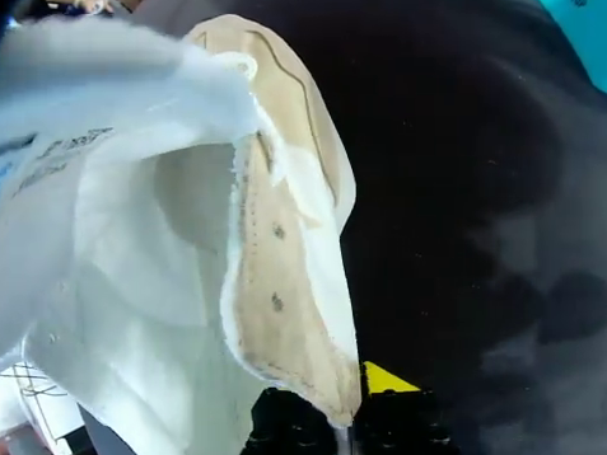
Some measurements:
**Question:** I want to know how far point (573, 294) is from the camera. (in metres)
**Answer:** about 0.103m

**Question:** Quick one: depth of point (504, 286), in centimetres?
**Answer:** about 12.0cm

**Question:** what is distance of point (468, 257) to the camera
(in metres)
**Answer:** about 0.129m

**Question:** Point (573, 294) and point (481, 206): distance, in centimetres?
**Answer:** about 9.2cm

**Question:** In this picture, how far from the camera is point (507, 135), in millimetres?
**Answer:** about 131mm

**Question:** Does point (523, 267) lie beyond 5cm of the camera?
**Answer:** yes

